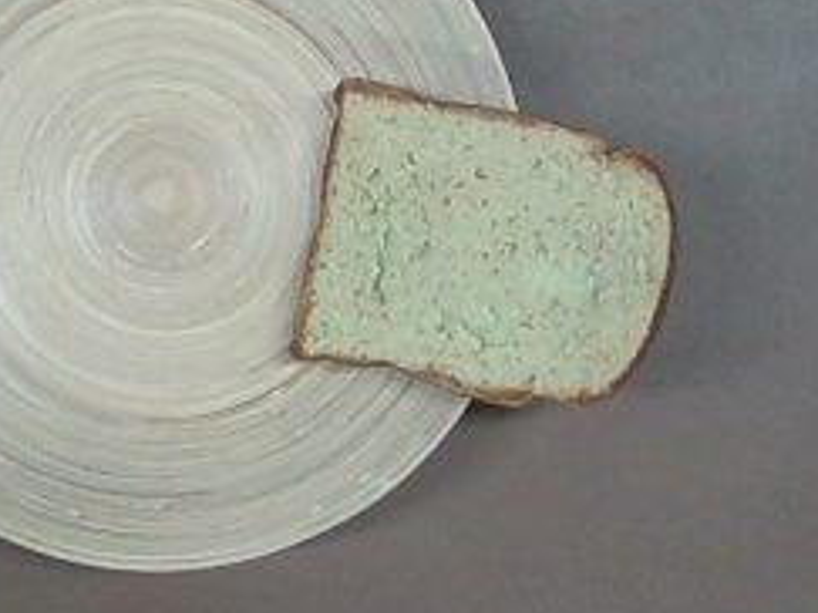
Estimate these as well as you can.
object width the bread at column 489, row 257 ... 6 inches.
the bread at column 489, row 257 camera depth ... 20 inches.
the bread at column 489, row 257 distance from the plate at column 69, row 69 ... 8 inches.
